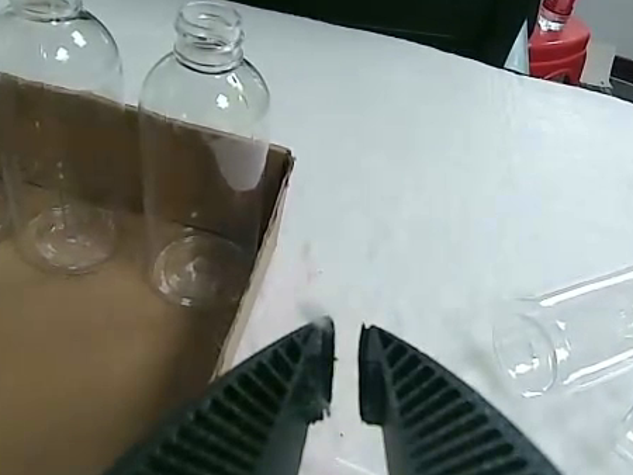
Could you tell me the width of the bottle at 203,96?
43 millimetres
